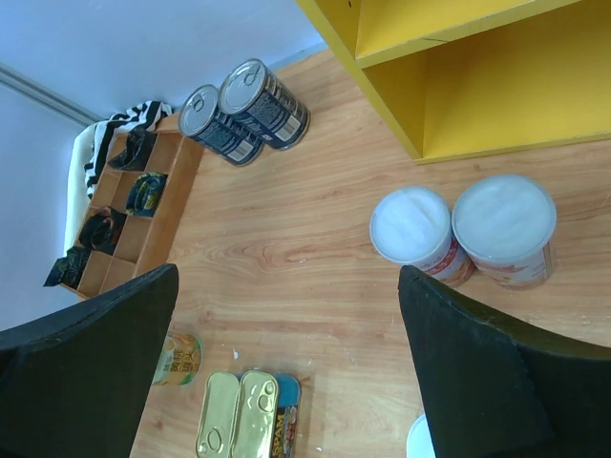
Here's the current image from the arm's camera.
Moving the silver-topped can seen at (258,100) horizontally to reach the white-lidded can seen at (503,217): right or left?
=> right
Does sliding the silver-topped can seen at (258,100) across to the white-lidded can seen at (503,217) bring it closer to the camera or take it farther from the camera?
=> closer
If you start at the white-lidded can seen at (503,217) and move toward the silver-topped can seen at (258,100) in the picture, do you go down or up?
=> up
